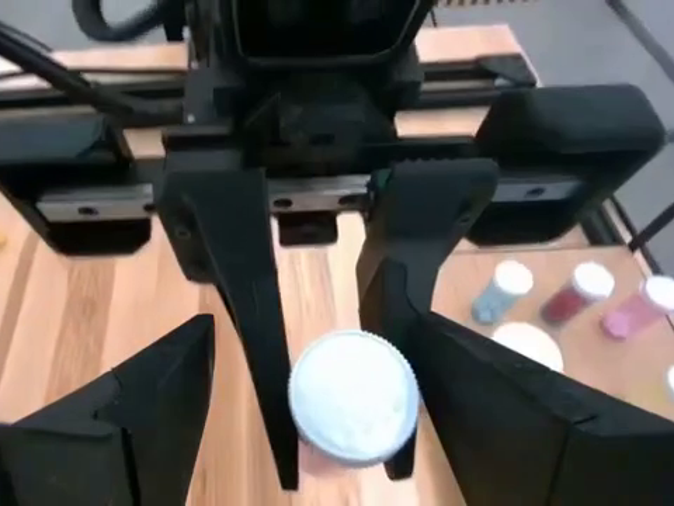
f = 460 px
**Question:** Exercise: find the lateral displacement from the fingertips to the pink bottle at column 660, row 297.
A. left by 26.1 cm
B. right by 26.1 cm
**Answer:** B. right by 26.1 cm

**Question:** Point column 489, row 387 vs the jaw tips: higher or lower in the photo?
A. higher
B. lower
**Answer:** B. lower

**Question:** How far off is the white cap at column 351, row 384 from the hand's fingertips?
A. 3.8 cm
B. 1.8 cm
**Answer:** B. 1.8 cm

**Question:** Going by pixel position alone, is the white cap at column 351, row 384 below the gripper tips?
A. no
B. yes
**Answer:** B. yes

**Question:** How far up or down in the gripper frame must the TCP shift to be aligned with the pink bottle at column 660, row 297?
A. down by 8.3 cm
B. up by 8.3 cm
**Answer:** A. down by 8.3 cm

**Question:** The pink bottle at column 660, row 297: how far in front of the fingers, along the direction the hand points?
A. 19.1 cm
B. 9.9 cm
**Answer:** A. 19.1 cm

